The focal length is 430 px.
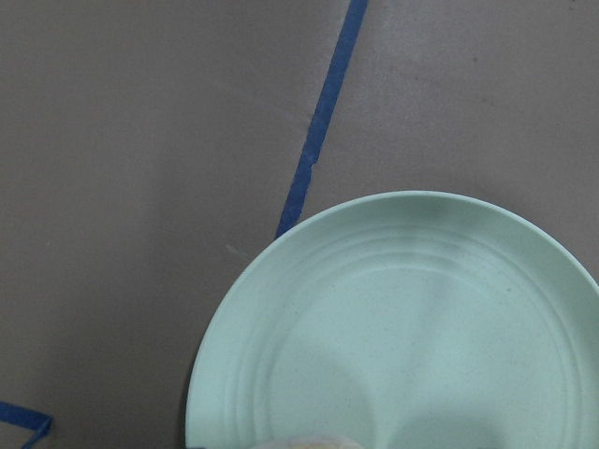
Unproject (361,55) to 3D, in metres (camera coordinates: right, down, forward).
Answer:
(0.036, -0.098, 0.254)

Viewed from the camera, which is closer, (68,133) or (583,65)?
(68,133)

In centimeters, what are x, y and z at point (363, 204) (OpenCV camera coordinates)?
(3.1, -0.9, 21.5)

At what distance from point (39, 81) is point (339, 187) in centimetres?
17.8

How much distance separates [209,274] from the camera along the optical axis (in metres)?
0.240

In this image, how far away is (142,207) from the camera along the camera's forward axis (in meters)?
0.241

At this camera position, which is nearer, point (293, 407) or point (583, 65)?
point (293, 407)

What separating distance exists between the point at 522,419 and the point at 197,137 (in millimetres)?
240

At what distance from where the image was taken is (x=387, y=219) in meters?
0.226

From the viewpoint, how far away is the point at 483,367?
240mm

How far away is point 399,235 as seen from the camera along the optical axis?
0.233m

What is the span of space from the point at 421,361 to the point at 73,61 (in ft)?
0.842

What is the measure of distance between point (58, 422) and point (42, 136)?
15.6 cm

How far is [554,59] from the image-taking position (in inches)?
10.28

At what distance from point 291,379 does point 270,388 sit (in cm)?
1.2

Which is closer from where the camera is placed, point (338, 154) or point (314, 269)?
point (314, 269)

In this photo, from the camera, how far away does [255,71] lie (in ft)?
0.817

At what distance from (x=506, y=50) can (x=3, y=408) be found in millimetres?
348

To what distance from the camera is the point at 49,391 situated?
9.13 inches

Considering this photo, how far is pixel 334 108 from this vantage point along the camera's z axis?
25.1cm

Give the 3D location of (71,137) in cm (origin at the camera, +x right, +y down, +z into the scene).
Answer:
(-12.8, -4.8, 24.1)
